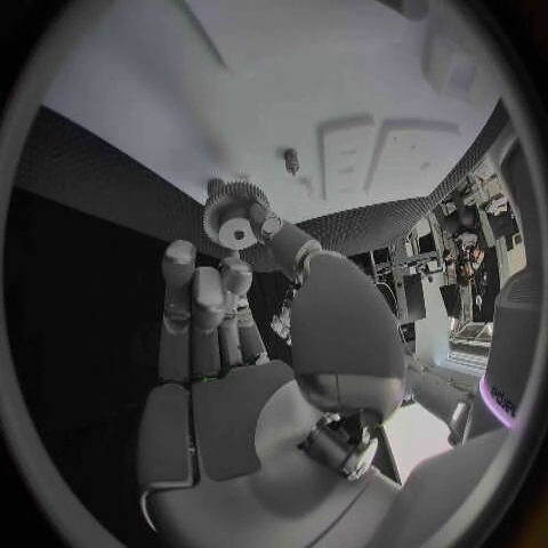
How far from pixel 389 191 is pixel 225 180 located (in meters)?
0.25

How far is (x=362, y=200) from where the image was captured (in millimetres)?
221

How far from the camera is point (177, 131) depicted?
0.09 m

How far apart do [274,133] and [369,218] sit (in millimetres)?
285

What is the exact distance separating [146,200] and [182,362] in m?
0.18

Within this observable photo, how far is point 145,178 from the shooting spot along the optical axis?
126 millimetres

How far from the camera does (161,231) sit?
240 mm

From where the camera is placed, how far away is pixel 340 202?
22.8 cm

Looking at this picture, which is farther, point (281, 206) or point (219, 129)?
point (281, 206)

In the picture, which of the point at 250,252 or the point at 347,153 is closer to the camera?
the point at 347,153

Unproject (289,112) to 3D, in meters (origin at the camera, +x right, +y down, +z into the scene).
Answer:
(0.015, -0.102, 0.096)

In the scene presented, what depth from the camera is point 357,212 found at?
0.884 ft

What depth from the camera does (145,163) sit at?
108 mm

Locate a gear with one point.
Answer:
[236, 218]

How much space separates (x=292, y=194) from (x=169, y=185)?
0.16 metres

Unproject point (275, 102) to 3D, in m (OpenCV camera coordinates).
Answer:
(0.004, -0.102, 0.087)

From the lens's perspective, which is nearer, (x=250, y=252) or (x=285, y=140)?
(x=285, y=140)

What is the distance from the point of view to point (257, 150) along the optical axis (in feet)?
0.42
